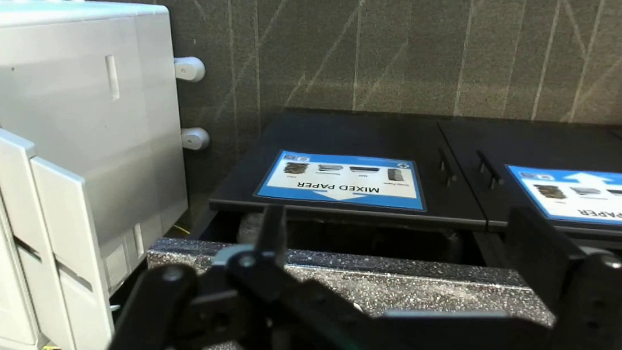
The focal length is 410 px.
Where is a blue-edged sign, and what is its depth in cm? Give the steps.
Pixel: (368, 181)
Endpoints: (269, 173), (418, 185)
Span in the image = sqrt((418 - 269)**2 + (185 - 173)**2) = 149 px
Physical span ~ 28.1 cm
Depth = focal length * physical span / span in the image = 410 * 28.1 / 149 = 77.3 cm
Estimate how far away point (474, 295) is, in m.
0.490
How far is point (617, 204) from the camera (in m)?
0.716
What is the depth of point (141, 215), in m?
1.139
